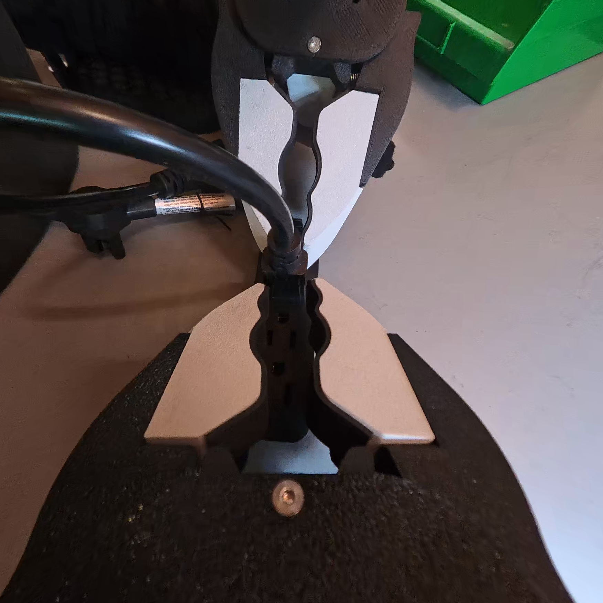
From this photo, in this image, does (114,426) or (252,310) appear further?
(252,310)

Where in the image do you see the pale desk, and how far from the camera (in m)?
(462,287), 0.196 m

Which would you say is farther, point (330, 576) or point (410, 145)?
point (410, 145)

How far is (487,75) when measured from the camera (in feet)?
0.812

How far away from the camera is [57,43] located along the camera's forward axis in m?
0.237

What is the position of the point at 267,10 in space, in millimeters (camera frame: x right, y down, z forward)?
(-15, -125, 116)

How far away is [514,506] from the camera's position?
0.053 metres

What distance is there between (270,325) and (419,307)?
0.104m

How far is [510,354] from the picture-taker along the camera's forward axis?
178mm

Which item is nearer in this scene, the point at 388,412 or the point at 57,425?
the point at 388,412

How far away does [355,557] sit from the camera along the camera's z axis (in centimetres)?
4.3

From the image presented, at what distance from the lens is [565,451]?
6.18 inches

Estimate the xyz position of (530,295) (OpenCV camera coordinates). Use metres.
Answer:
(0.155, -0.005, 0.195)

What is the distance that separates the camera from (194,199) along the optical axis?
196mm

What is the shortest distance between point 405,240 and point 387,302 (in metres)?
0.054

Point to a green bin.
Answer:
(519, 30)

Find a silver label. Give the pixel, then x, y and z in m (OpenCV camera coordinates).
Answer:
(190, 206), at (-0.080, -0.069, 0.195)

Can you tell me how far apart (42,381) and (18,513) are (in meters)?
0.065

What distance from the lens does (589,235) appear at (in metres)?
0.216
